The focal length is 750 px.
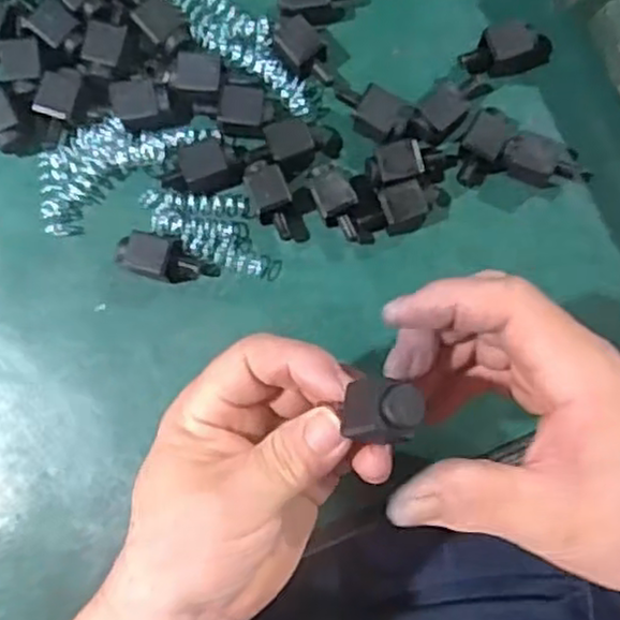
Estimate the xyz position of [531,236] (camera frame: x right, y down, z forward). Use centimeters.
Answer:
(11.0, -3.6, 36.6)

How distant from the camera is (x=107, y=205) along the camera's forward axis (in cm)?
38.3

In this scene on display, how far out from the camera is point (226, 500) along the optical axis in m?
0.257

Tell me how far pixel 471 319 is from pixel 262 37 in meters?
0.209

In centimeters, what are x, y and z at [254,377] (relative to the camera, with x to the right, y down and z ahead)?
(-1.9, 2.5, 27.0)

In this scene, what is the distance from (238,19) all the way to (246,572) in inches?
10.36

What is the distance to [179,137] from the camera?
37.6 centimetres

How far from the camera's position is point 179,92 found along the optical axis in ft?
1.232

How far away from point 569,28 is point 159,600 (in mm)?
328

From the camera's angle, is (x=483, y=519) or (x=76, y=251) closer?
(x=483, y=519)

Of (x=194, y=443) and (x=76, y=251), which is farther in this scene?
(x=76, y=251)

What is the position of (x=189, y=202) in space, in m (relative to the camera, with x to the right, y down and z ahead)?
(-0.057, -0.051, 0.371)

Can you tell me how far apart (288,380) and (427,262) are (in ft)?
0.435

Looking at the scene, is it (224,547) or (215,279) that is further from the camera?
(215,279)

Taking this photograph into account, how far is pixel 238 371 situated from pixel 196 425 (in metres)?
0.026

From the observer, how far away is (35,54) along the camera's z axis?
37.8 cm

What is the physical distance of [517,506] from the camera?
0.743 feet

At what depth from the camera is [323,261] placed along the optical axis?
372 millimetres

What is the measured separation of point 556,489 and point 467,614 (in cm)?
25.2

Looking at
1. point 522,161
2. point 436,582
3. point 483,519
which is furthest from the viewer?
point 436,582

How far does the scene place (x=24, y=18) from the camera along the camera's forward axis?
38.0 cm

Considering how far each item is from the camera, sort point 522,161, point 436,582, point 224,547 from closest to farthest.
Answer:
1. point 224,547
2. point 522,161
3. point 436,582

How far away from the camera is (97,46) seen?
377 mm
